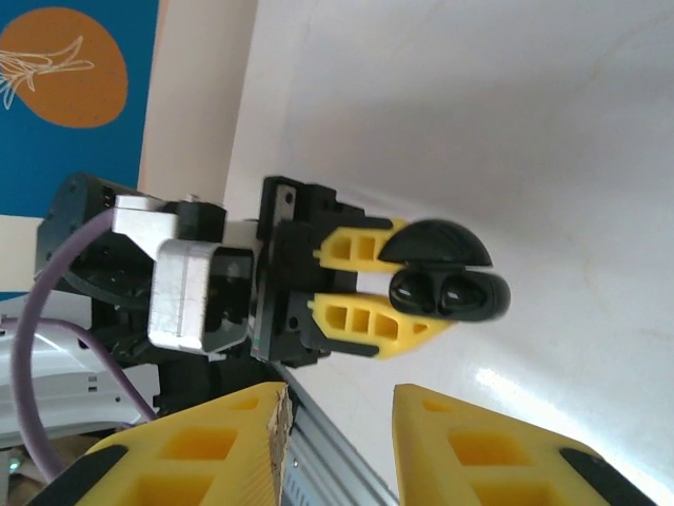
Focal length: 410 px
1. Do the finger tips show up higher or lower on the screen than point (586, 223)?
lower
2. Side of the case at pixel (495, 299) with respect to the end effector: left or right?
right
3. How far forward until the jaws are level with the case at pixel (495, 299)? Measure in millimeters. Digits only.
61
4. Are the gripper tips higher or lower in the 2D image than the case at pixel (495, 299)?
lower
